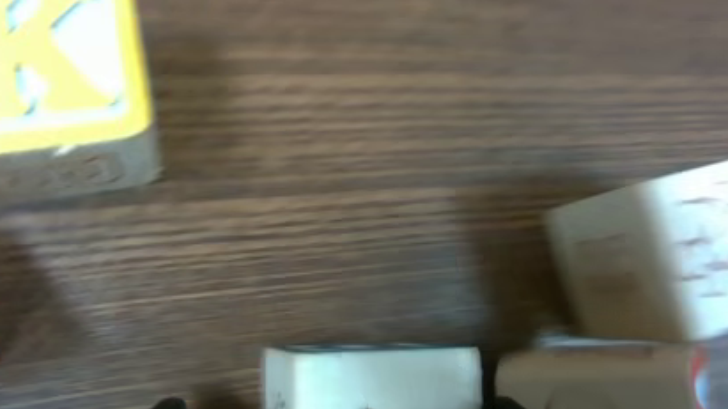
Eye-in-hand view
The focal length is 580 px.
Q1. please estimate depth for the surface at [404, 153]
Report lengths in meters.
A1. 0.126 m.

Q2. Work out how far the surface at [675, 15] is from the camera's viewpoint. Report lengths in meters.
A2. 0.160 m.

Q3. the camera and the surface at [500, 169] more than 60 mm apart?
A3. Yes.

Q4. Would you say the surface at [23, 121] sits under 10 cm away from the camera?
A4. Yes.

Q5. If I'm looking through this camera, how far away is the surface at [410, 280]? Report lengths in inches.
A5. 4.7 in.

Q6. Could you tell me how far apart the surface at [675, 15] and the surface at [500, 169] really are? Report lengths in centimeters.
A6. 7.4 cm.

